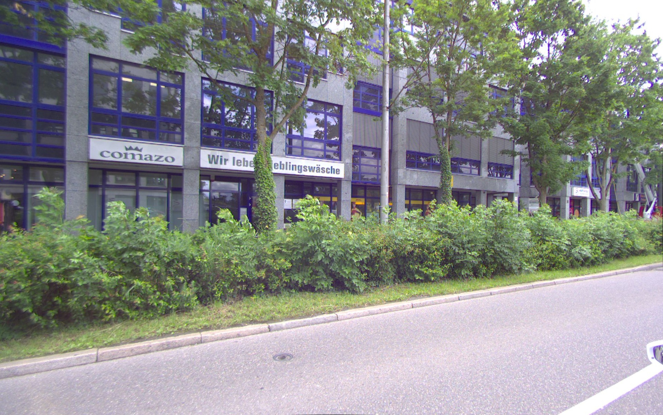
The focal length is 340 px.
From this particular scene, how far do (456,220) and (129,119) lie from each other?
40.0 ft

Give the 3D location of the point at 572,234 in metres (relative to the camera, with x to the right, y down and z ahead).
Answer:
(6.89, 0.68, 9.82)

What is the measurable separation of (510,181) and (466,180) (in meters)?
5.03

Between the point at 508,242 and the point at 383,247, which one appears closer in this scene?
the point at 383,247

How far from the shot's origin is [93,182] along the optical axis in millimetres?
14300

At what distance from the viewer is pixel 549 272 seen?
8.54 metres

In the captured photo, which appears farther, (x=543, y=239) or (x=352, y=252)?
(x=543, y=239)

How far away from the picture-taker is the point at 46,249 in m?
3.92

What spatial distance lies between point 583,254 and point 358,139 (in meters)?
11.6

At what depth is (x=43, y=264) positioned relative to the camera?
3.73 metres

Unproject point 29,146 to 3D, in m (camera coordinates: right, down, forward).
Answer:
(-10.47, -2.10, 11.68)

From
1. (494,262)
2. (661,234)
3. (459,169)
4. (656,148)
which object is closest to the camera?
(494,262)

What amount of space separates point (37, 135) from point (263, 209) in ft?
27.8

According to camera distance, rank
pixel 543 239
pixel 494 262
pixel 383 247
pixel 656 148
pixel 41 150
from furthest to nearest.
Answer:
pixel 656 148, pixel 41 150, pixel 543 239, pixel 494 262, pixel 383 247

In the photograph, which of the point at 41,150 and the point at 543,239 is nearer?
the point at 543,239

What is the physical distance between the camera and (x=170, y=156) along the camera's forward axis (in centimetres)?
1325

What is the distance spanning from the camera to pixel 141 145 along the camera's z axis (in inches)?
501

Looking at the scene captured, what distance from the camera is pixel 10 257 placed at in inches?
149

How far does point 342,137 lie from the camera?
17.5 m

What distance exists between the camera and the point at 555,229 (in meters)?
9.50

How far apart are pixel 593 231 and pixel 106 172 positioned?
61.5ft

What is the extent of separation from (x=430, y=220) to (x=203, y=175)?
12458 mm

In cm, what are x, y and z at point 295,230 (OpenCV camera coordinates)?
(-65, 32, 569)
